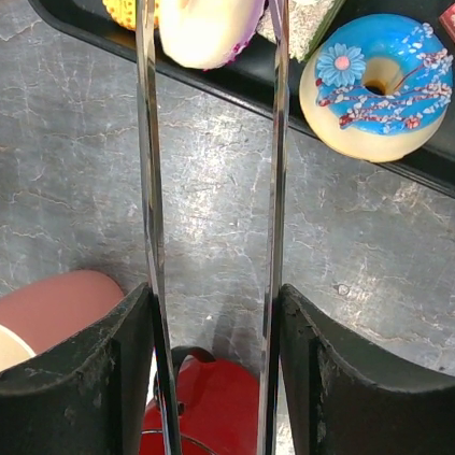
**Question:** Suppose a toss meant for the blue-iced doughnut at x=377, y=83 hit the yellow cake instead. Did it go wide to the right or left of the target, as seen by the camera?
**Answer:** left

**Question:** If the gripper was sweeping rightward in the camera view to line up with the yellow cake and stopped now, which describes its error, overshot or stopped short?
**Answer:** overshot

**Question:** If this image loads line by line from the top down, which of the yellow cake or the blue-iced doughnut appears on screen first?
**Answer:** the yellow cake

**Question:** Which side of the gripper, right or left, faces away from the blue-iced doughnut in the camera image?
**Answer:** left

